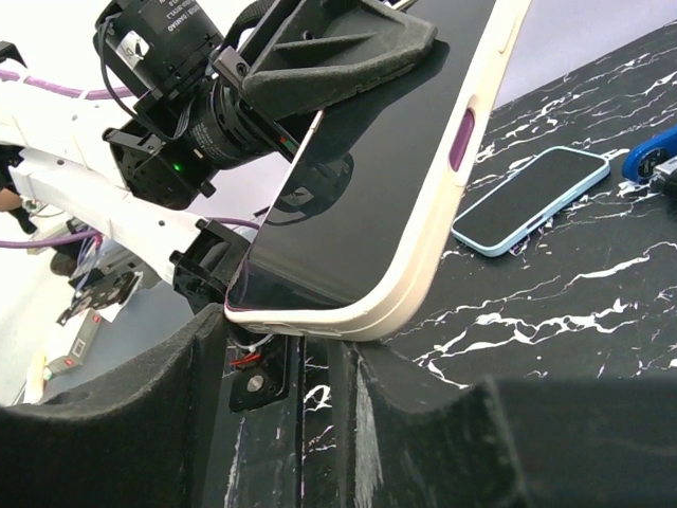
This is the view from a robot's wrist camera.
the cream case @ column 442, row 228 z distance from camera: 10.4 centimetres
the light blue case @ column 527, row 199 depth: 47.6 centimetres
the spot at pixel column 131, row 287 distance from lens: 82.5 centimetres
